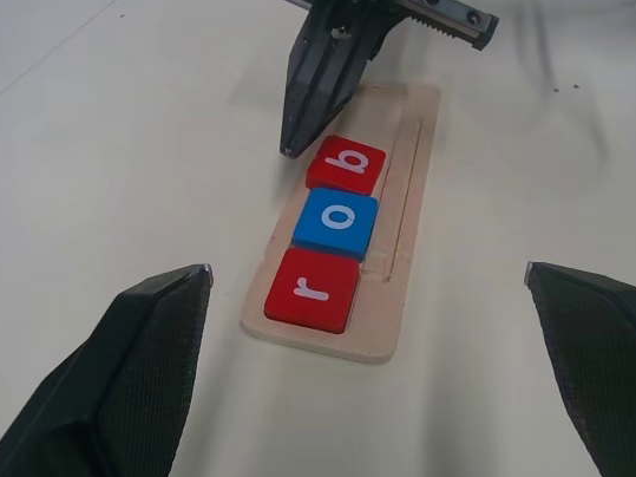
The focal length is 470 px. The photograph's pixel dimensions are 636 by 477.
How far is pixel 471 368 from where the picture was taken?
0.165m

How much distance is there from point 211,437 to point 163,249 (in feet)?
0.282

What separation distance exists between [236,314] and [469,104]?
173 millimetres

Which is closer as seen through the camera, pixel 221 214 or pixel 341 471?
pixel 341 471

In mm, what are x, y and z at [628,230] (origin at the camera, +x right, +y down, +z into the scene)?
(136, -3, 199)

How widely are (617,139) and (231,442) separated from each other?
9.19 inches

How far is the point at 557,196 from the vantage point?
0.696 ft

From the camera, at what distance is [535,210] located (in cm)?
20.7

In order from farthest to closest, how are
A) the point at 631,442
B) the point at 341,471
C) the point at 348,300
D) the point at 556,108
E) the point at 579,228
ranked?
the point at 556,108 → the point at 579,228 → the point at 348,300 → the point at 341,471 → the point at 631,442

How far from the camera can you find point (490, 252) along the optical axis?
0.640ft

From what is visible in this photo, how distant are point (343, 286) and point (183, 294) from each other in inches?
3.72

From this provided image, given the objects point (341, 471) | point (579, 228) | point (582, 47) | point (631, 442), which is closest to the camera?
point (631, 442)

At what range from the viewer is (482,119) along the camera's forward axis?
0.248 metres

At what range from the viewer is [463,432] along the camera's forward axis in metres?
0.152

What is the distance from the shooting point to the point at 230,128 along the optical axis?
10.06 inches

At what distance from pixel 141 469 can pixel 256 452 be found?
91mm

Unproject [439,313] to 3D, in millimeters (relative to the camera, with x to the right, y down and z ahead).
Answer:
(47, 29, 179)

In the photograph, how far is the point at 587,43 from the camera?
290 millimetres

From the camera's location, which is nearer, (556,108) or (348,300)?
(348,300)

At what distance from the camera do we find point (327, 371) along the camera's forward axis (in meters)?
0.167

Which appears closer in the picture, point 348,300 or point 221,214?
point 348,300

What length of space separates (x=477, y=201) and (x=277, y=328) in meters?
0.109

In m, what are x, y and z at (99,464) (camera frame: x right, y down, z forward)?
(-0.029, 0.030, 0.062)
